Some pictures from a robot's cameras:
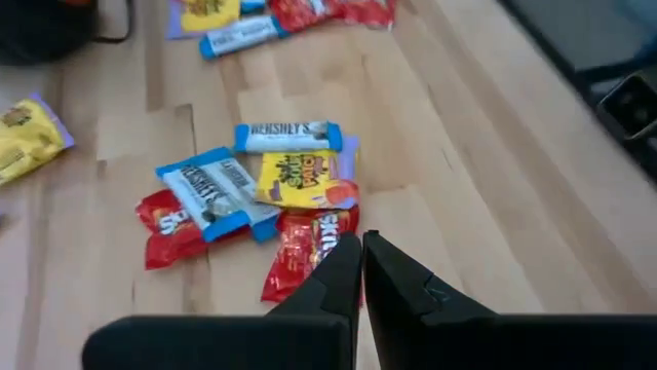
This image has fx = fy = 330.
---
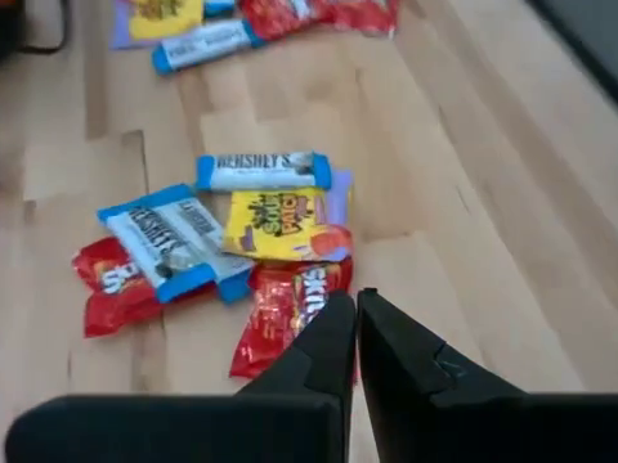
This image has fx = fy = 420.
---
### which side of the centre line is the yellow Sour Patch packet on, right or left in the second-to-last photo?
Left

